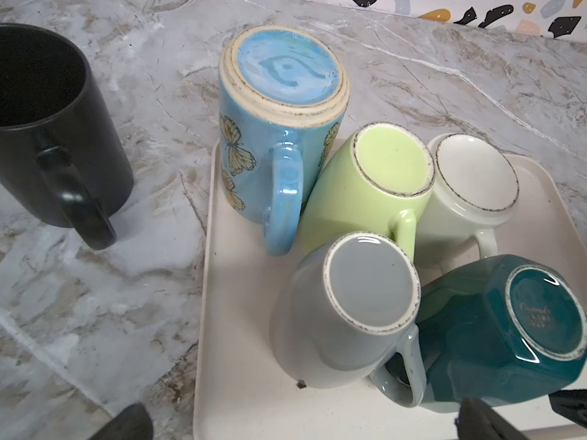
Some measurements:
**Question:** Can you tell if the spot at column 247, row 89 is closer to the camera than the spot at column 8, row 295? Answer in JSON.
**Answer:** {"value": true}

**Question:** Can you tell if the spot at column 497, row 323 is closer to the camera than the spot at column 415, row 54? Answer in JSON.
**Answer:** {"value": true}

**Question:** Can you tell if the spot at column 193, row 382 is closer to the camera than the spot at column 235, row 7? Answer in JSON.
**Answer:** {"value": true}

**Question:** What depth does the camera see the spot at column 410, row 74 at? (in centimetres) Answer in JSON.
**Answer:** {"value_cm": 42.1}

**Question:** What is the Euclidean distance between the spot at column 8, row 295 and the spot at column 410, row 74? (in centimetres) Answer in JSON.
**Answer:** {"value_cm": 46.4}

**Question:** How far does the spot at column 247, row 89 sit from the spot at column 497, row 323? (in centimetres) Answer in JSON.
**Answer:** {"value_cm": 17.7}

